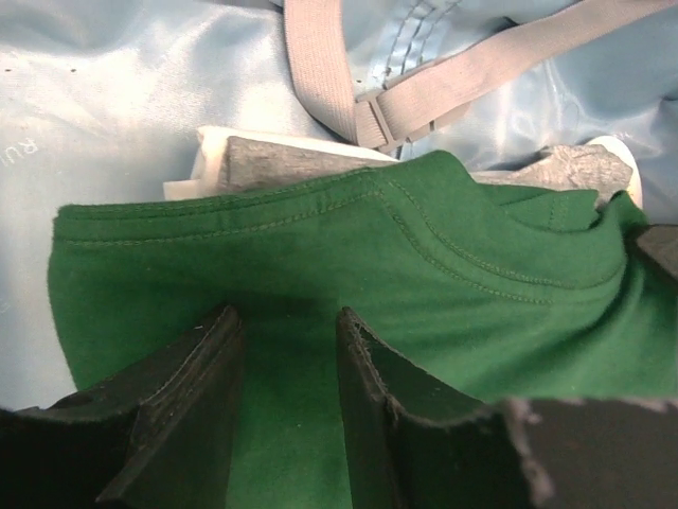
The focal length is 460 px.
Quick one: depth of the green cloth at pixel (488, 275)? Answer: 16.4 cm
Must the jaws be moved left so they line up with the grey strap at pixel (397, 113)? Answer: No
Which side of the fingers is the grey garment at pixel (264, 164) on, and how far over? Answer: Left 0.8 cm
Robot self-check: advance 6.3 cm in gripper direction; still short of the grey garment at pixel (264, 164)? Answer: No
Side offset from my fingertips to the green cloth at pixel (488, 275)? Answer: Right 7.2 cm
